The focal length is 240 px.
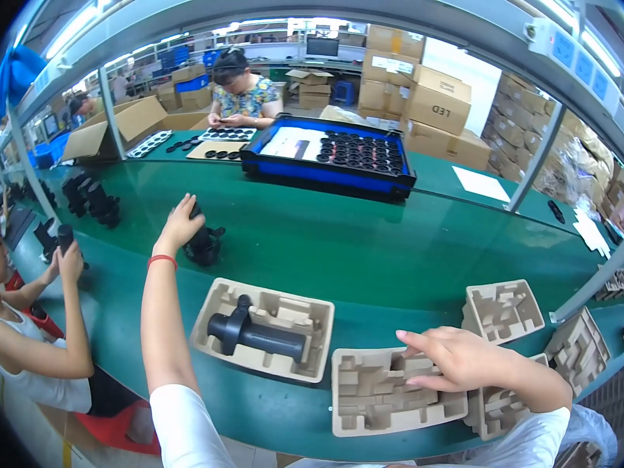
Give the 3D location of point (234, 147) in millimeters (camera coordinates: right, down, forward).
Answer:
(-338, -370, 953)

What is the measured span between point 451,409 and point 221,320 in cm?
41.8

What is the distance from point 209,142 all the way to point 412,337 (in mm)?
1108

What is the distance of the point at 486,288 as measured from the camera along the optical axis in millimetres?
418

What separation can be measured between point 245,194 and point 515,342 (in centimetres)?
83.8

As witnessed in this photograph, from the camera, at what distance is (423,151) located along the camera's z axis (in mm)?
1252

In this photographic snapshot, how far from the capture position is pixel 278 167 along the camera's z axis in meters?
0.772

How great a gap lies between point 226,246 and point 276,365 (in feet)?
1.215

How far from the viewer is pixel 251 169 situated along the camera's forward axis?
789mm

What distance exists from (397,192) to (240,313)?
630 millimetres

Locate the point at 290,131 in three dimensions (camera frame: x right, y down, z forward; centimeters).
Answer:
(-10.8, -48.6, 106.6)

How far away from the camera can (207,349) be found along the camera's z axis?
0.328 meters

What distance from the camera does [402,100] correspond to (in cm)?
140.8

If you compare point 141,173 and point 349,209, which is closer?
point 349,209

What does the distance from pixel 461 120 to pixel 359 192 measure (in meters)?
0.941

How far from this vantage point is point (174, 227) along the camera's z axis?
1.258 ft

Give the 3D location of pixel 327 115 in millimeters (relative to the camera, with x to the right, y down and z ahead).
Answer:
(100, -852, 1576)

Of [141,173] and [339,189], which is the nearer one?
[339,189]

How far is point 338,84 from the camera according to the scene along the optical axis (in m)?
3.537

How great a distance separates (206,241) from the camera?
557 mm
